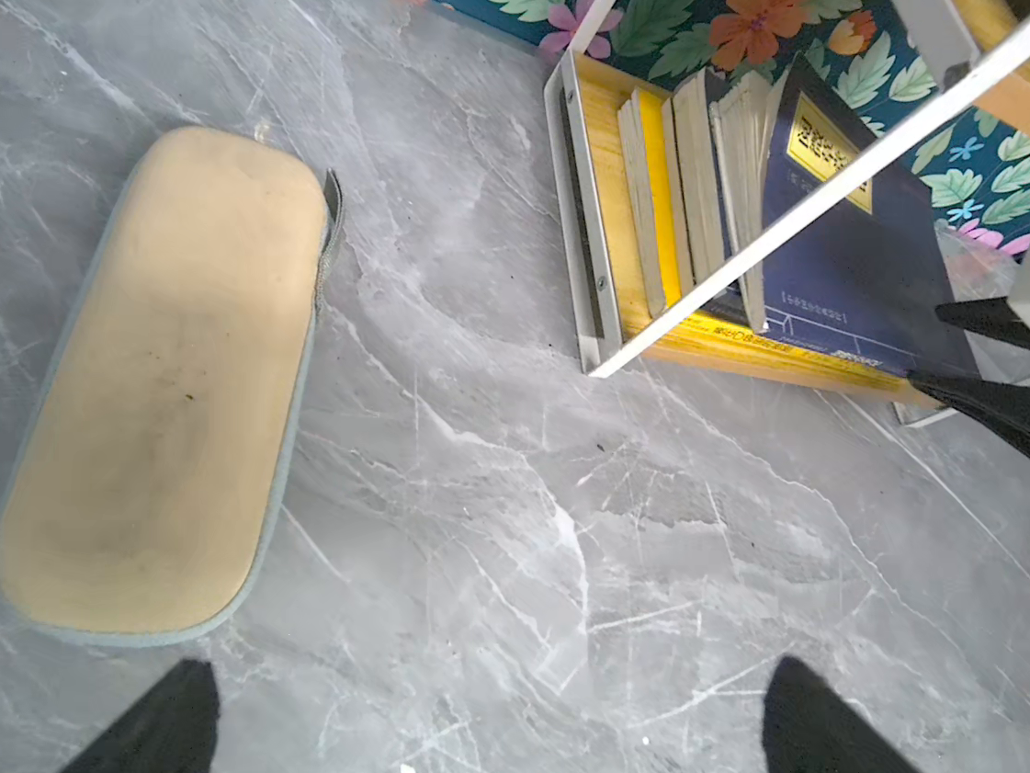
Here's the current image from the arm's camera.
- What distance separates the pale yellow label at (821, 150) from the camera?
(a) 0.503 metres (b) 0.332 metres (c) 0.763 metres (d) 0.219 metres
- (b)
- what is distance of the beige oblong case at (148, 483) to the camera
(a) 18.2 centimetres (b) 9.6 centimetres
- (a)
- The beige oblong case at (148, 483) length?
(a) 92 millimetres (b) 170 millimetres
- (b)
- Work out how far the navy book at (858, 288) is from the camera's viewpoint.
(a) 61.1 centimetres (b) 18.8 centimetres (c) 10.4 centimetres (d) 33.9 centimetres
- (d)
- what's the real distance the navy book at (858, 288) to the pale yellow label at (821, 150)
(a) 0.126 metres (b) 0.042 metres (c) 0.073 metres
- (c)
